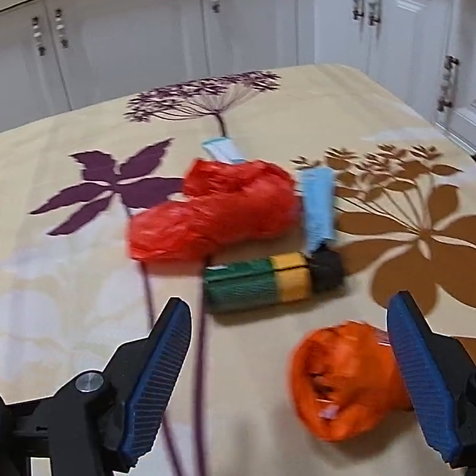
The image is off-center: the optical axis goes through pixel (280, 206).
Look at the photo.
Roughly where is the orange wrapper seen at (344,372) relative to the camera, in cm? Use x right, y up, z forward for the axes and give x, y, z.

(2.0, -5.8, 12.6)

